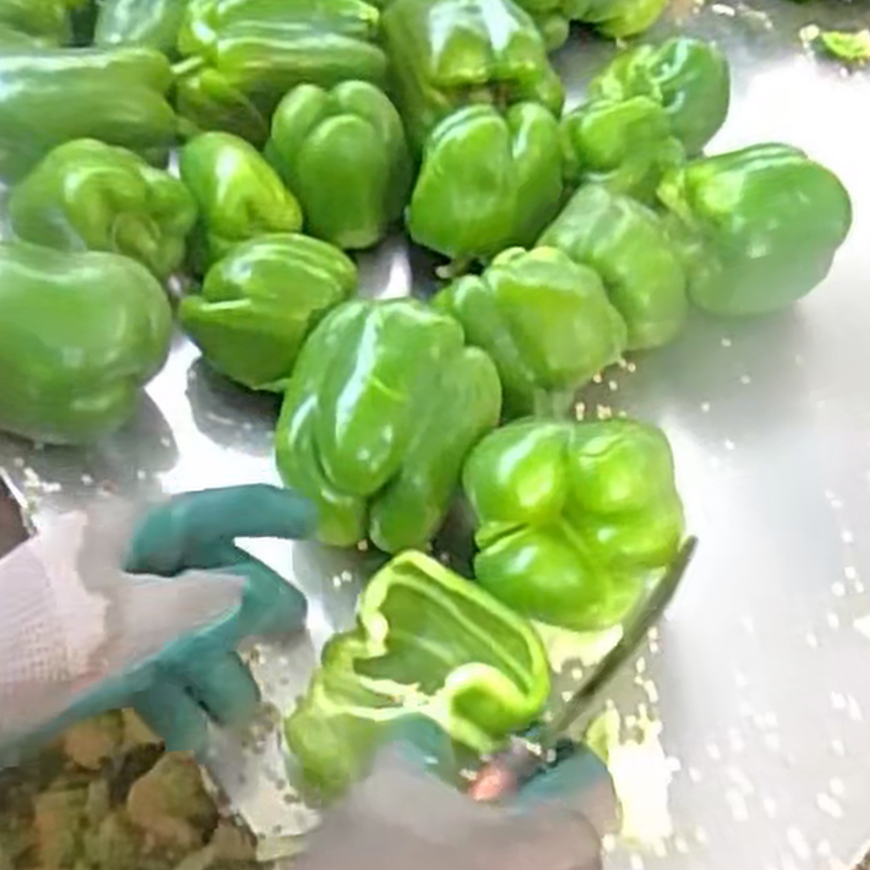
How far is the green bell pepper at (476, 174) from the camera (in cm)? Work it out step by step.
Endpoints: (481, 104), (481, 263)
Actual size ≈ 9.1 cm
Apparent size = 263 - 104 = 159 px
Focal length ≈ 1080 px
Depth = focal length × actual size / apparent size = 1080 × 9.1 / 159 = 61.8 cm
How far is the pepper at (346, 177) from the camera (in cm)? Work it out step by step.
Endpoints: (348, 81), (348, 253)
Actual size ≈ 9.9 cm
Apparent size = 253 - 81 = 172 px
Depth = focal length × actual size / apparent size = 1080 × 9.9 / 172 = 62.2 cm
